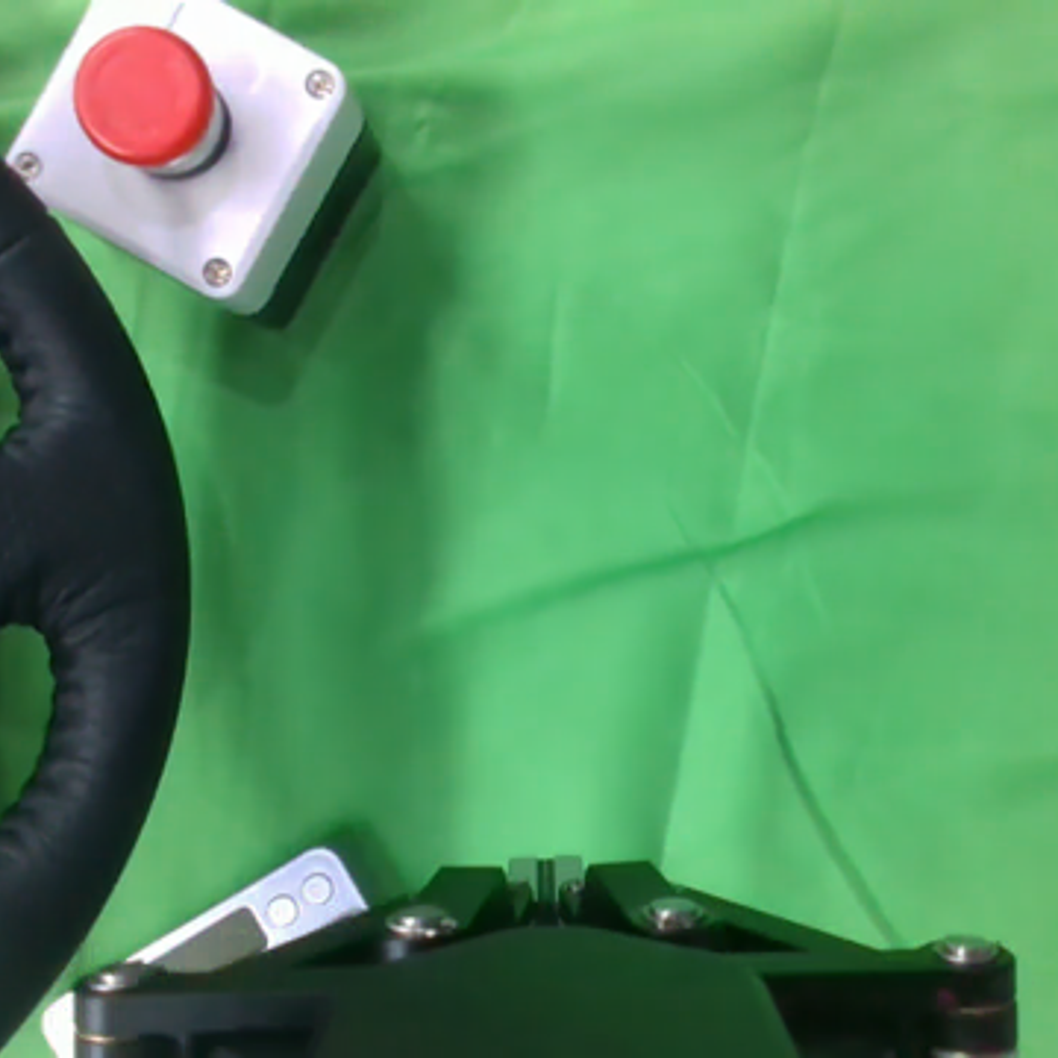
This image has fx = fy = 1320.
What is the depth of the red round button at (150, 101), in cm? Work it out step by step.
Real size: about 3.4 cm
Opposite edges: (82, 133), (211, 74)
Size in the image = sqrt((211 - 82)^2 + (133 - 74)^2) = 142 px
Distance from the camera = focal length * real size / size in the image = 1320 * 3.4 / 142 = 31.6 cm
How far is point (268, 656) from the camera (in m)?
0.418
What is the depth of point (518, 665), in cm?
41.8
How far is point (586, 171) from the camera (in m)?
0.419
